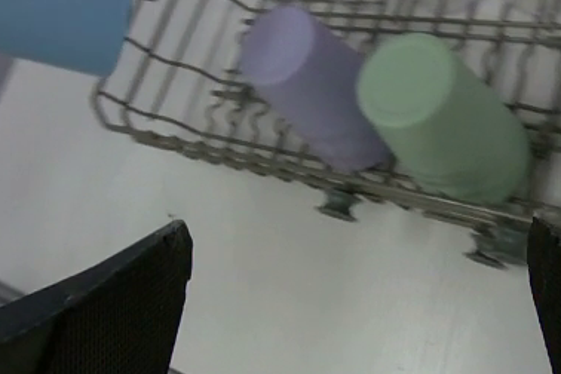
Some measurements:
Which horizontal direction in the image must a gripper holding the light green cup at (444, 122) go to deliver it to the lavender cup at (296, 63), right or left?
[1] left [2] right
Answer: 1
In a photo editor, should I drag the light green cup at (444, 122) right or left to bring it horizontally closer to the lavender cup at (296, 63)?
[1] left [2] right
Answer: 1
